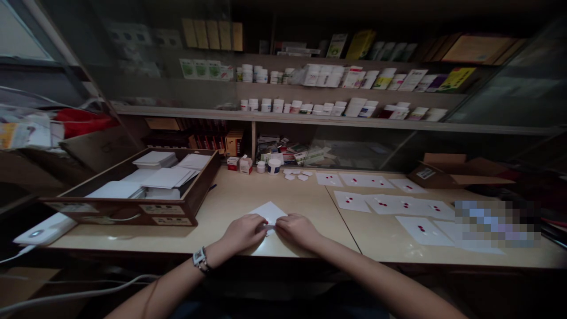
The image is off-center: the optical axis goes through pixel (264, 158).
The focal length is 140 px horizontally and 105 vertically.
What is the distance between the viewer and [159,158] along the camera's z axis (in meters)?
0.54

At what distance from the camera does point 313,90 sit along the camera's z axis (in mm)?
485

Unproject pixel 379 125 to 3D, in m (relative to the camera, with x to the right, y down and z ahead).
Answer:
(0.414, -0.157, 0.503)

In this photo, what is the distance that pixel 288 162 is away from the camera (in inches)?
27.02

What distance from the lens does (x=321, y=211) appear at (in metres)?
0.45

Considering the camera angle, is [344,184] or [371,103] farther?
[344,184]

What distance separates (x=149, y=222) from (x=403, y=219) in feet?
2.48

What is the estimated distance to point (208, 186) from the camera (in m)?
0.51

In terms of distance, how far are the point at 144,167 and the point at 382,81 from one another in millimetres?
945

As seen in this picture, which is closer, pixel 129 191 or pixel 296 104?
pixel 129 191

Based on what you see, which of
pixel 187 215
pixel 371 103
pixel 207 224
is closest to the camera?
pixel 187 215

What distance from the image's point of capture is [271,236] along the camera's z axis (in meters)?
0.37

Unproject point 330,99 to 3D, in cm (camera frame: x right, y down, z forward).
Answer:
(23.7, -27.6, 49.7)

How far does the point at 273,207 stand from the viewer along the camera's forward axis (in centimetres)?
45.6

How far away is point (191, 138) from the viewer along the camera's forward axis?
2.141 ft

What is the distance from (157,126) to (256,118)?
0.48 metres

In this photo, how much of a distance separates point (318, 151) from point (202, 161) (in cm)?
50.0

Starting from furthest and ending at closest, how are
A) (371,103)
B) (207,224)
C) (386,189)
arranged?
(386,189) → (371,103) → (207,224)

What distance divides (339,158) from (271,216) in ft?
1.79

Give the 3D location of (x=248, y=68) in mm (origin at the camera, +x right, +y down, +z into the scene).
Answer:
(-52, -396, 466)

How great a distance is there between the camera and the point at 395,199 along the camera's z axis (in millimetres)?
524

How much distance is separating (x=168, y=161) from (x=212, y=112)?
328 millimetres

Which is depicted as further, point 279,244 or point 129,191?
point 129,191
